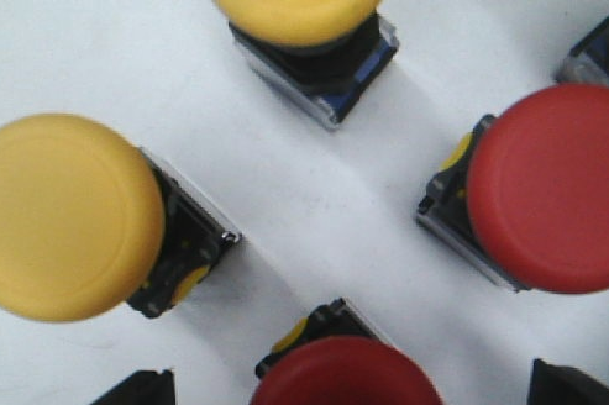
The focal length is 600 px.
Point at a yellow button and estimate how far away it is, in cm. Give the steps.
Pixel: (59, 219)
Endpoints: (59, 115), (59, 320)
Apparent span = 320 - 115 = 205 px
True span: about 3.7 cm
Depth = focal length * true span / apparent span = 600 * 3.7 / 205 = 10.8 cm
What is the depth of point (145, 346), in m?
0.184
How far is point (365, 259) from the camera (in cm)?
18.4
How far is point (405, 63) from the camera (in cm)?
18.3
